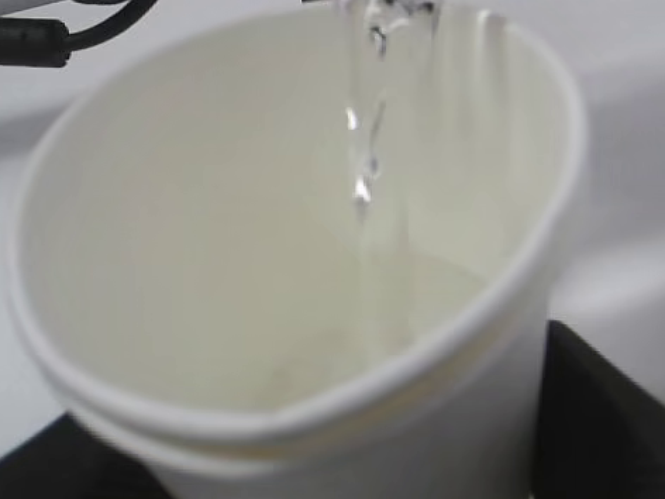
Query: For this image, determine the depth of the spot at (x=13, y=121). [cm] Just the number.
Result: 48.1
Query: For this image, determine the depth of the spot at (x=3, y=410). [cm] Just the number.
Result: 26.6
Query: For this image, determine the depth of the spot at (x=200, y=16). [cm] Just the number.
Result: 59.2
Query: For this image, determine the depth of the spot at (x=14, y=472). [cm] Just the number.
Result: 7.9
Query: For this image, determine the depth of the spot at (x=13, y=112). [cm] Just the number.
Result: 49.6
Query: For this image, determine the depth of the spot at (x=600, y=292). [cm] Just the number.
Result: 25.1
